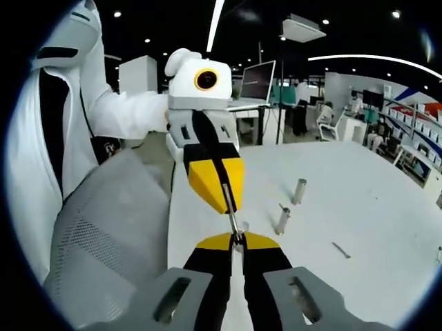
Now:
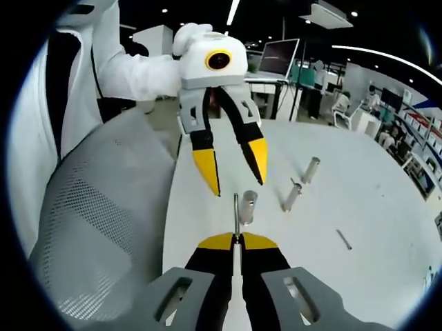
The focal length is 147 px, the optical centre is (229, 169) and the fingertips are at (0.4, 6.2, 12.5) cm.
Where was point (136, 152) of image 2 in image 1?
[130, 189]
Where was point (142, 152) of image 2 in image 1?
[136, 188]
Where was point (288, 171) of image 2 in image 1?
[277, 195]
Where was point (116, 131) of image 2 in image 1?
[111, 171]
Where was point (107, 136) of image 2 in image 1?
[103, 176]
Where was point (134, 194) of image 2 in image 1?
[133, 230]
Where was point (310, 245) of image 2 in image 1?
[306, 261]
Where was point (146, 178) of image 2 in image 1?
[143, 214]
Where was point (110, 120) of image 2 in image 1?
[105, 161]
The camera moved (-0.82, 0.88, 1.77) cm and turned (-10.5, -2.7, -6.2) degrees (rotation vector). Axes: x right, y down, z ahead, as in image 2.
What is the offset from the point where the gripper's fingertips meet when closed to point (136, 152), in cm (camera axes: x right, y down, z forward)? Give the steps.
Same point in image 1: (130, 189)
Lens distortion: too large to triangulate
Estimated depth ≈ 23.2 cm
Right of the camera ≈ -17.3 cm
Down from the camera ≈ -3.2 cm
Offset = (right, down, depth) - fingertips = (-17.3, -3.2, 23.2) - (0.4, 6.2, 12.5) = (-17.7, -9.4, 10.7) cm
Between the fingers? no
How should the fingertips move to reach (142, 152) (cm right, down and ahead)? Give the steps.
Same point in image 1: (136, 188)
Lens distortion: too large to triangulate
Estimated depth ≈ 24.7 cm
Right of the camera ≈ -16.8 cm
Down from the camera ≈ -3.3 cm
Offset = (right, down, depth) - fingertips = (-16.8, -3.3, 24.7) - (0.4, 6.2, 12.5) = (-17.2, -9.5, 12.2) cm
Between the fingers? no
